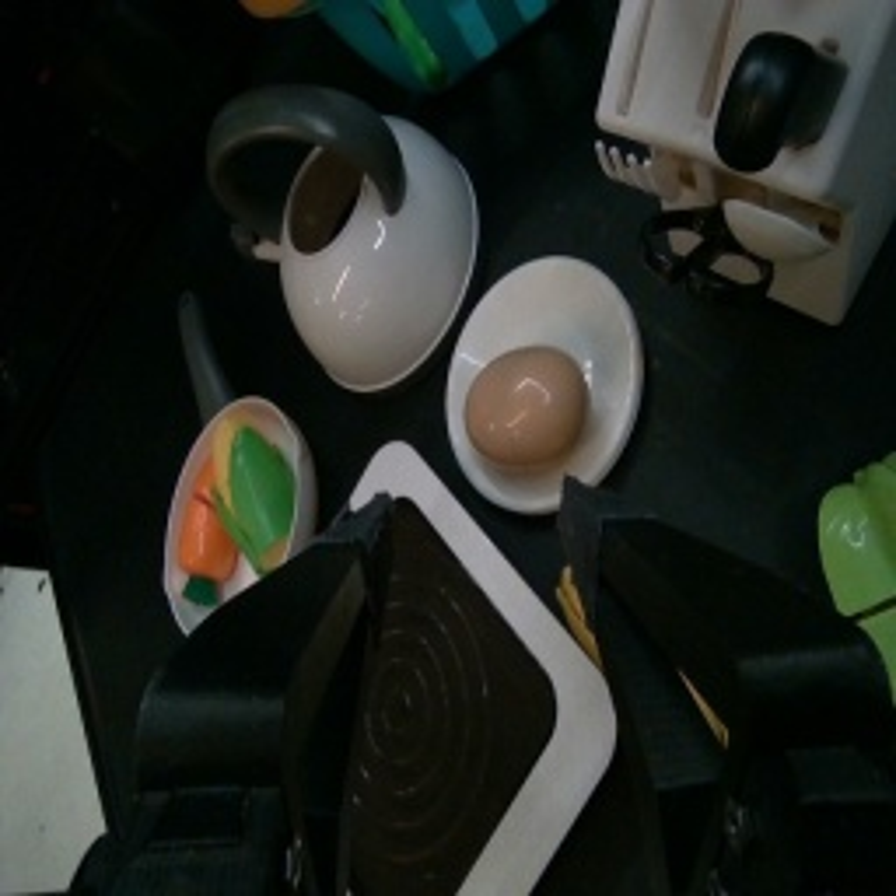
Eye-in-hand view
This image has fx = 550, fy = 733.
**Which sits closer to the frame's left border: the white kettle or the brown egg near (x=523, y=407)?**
the white kettle

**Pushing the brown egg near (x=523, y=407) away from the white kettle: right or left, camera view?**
right

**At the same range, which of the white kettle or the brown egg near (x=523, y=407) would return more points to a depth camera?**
the white kettle

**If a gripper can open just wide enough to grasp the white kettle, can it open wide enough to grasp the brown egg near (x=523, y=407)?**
yes

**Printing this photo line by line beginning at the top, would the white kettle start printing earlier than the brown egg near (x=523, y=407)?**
yes

